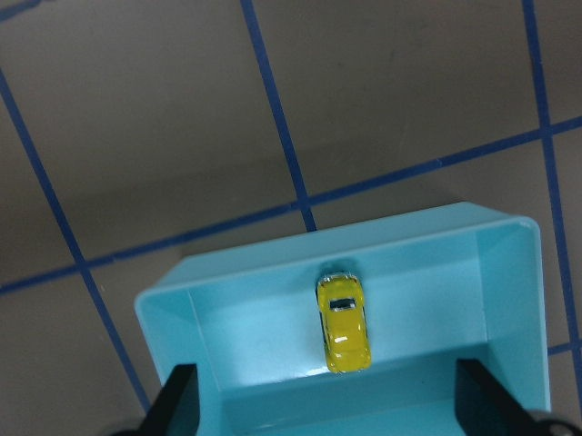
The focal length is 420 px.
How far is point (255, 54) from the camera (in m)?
0.386
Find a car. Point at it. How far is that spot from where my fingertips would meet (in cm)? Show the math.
Where the fingertips would meet: pixel (324, 373), depth: about 16.0 cm
Car: pixel (338, 290), depth: about 41.3 cm
Ahead = object depth - fingertip depth = 41.3 - 16.0 = 25.3 cm
Right of the fingertips: about 3.1 cm
Down from the fingertips: about 1.4 cm
Total distance = sqrt(ahead^2 + right^2 + down^2) = sqrt(25.3^2 + 3.1^2 + 1.4^2) = 25.5 cm
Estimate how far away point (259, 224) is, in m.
0.426
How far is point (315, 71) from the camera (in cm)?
38.9
